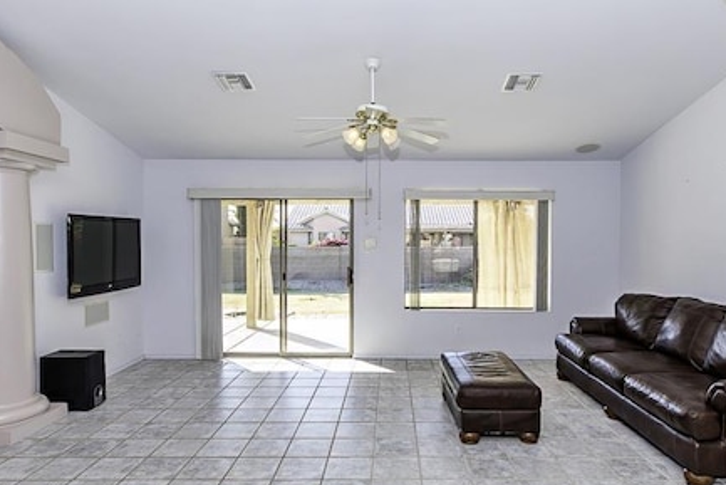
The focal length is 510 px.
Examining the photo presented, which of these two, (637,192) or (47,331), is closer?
(47,331)

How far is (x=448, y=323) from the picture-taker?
654 cm

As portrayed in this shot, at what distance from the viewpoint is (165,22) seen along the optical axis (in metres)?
3.68

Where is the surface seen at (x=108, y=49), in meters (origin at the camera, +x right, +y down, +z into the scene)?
(-1.92, -1.46, 4.06)

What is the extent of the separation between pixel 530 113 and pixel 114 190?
4571 mm

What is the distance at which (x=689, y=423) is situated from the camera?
301 centimetres

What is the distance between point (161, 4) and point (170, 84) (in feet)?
3.97

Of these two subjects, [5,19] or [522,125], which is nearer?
[5,19]

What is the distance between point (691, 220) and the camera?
4.80 meters

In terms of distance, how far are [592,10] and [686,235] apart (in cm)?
270

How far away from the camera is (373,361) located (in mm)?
6399

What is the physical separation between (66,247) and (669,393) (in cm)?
518

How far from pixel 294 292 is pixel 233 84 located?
116 inches

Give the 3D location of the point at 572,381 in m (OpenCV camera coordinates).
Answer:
(2.19, 1.45, 5.22)

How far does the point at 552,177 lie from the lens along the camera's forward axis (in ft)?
21.1

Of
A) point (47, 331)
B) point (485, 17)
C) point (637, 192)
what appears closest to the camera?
point (485, 17)

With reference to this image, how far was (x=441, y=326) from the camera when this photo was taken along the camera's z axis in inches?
258

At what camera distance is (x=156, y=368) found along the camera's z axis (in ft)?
20.4

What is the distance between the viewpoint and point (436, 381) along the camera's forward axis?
5.49m

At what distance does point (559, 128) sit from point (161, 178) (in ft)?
15.8

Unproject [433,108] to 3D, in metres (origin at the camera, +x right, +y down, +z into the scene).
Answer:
(0.68, -1.27, 4.88)

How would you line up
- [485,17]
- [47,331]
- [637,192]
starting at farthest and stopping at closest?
[637,192], [47,331], [485,17]

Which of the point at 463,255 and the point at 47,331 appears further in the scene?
the point at 463,255
